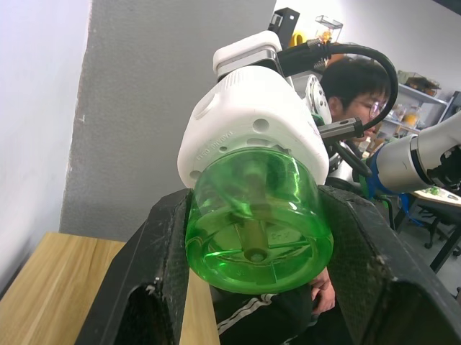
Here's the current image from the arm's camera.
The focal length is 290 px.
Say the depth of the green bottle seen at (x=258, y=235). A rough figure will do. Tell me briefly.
About 8 centimeters.

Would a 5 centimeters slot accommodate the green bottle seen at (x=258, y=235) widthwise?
yes

